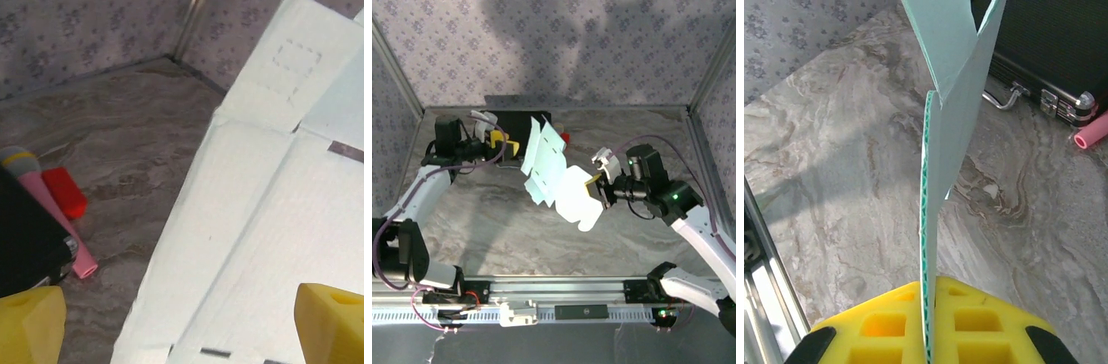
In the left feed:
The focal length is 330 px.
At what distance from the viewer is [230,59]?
0.826 meters

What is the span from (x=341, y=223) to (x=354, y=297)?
87mm

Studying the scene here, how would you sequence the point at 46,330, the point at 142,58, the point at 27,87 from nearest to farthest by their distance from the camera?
the point at 46,330 < the point at 27,87 < the point at 142,58

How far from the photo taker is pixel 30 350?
0.240ft

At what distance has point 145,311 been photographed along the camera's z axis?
17.1 centimetres

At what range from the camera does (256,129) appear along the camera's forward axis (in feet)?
0.426

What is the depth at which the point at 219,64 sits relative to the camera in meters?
0.847

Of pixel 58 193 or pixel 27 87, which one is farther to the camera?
pixel 27 87

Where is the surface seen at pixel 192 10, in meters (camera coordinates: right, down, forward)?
(0.025, -0.420, 0.798)

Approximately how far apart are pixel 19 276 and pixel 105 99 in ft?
1.314

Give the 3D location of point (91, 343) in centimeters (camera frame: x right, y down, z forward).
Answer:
(-8.7, 15.5, 31.0)

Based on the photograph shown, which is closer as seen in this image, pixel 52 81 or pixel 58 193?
pixel 58 193

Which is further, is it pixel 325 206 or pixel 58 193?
pixel 58 193

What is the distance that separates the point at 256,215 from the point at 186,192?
0.117 ft

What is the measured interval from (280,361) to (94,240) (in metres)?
0.250

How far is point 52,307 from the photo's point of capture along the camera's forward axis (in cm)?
8.5

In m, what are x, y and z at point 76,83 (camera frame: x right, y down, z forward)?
(-0.196, -0.183, 0.600)

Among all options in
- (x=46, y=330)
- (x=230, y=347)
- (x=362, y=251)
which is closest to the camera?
(x=46, y=330)

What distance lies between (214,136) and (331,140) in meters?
0.051

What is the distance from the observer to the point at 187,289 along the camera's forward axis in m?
0.167

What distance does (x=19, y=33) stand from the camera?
18.34 inches

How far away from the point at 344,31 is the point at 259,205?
0.075 metres

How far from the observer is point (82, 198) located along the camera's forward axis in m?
0.385
